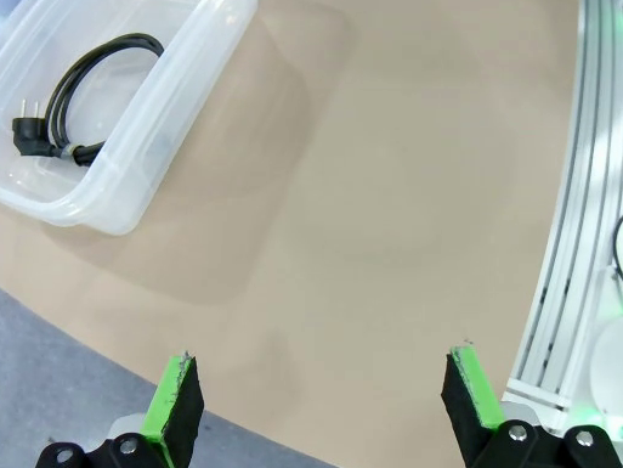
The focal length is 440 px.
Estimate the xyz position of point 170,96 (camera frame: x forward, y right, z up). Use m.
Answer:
(0.313, -0.107, 0.105)

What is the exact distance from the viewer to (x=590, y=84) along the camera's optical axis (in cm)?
58.2

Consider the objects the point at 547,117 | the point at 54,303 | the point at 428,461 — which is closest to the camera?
the point at 428,461

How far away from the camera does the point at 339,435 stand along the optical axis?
318 millimetres

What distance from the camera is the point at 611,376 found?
0.410 metres

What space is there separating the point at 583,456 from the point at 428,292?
273mm

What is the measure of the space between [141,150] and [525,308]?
33.6 centimetres

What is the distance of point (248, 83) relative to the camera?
41.3 centimetres

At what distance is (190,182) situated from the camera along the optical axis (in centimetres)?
38.3

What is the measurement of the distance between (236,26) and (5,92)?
0.240 metres

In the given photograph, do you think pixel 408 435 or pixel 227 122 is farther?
pixel 227 122

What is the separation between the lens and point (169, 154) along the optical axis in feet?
1.224

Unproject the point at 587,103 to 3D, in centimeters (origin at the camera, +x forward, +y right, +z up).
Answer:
(57.0, 42.5, 20.7)

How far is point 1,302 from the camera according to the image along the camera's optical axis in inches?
49.66

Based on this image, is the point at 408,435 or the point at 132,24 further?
the point at 132,24

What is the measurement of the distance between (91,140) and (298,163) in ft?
0.683

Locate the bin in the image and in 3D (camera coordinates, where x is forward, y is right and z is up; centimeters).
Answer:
(197, 86), at (36.7, -10.1, 13.0)

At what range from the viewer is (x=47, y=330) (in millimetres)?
1231
